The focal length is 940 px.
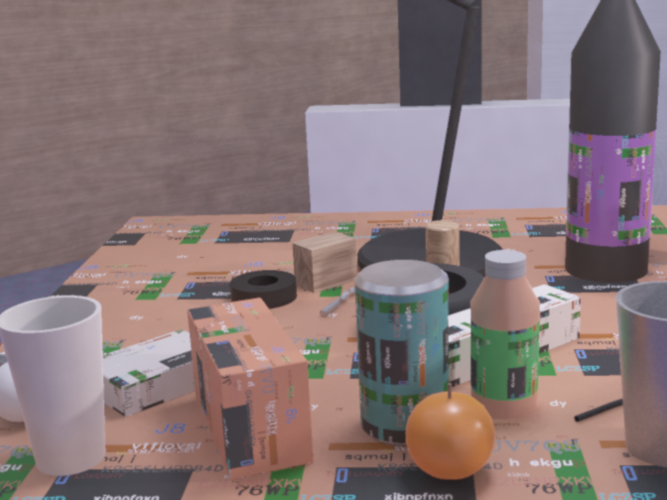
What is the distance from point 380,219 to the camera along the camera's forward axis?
1236 mm

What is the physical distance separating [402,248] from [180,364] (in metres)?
0.367

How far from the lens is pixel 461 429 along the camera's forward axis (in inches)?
23.69

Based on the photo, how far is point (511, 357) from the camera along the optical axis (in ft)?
2.257

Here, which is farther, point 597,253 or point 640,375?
point 597,253

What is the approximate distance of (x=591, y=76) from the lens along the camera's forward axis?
91.8 centimetres

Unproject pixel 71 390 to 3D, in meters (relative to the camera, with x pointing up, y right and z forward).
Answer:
(-0.094, -0.176, 0.639)

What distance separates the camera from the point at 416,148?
2.369m

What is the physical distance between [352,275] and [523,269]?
346 millimetres

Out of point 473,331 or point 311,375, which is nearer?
point 473,331

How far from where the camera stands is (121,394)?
0.733 m

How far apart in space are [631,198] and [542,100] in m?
1.480

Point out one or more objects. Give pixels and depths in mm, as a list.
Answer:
- cup (59, 379): 633 mm
- box (250, 388): 627 mm
- can (400, 343): 644 mm

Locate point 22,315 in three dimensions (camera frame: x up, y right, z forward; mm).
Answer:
(-46, -218, 668)

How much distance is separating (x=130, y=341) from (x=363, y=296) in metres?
0.320

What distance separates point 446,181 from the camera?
1.009m

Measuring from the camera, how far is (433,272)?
26.02 inches
